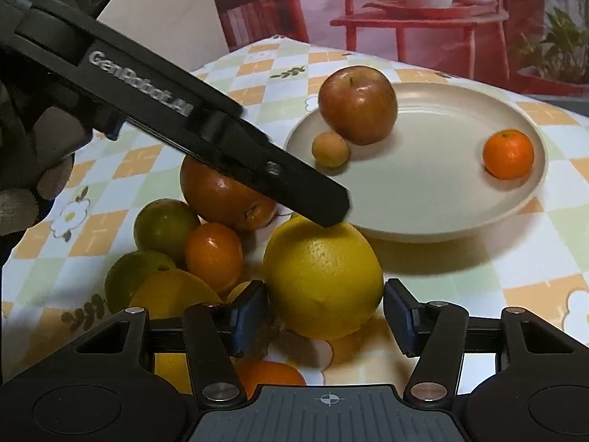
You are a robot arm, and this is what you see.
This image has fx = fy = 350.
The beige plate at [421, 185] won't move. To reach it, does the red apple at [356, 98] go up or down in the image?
down
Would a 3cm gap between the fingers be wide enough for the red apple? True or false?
False
